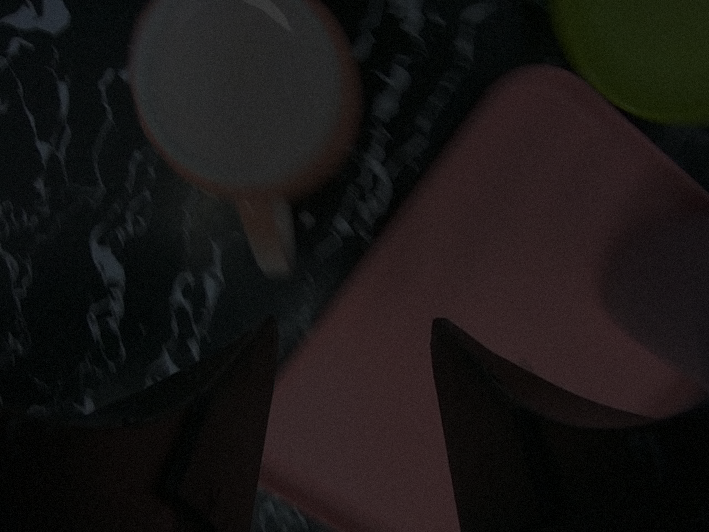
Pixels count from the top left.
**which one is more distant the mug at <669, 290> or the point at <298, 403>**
the point at <298, 403>

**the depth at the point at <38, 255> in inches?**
10 inches

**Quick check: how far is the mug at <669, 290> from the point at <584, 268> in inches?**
2 inches

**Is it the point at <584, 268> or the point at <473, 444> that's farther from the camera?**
the point at <584, 268>

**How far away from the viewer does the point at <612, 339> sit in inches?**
11 inches

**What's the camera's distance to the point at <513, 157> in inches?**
10 inches

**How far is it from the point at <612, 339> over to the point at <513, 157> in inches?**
5 inches

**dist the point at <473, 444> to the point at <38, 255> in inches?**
11 inches

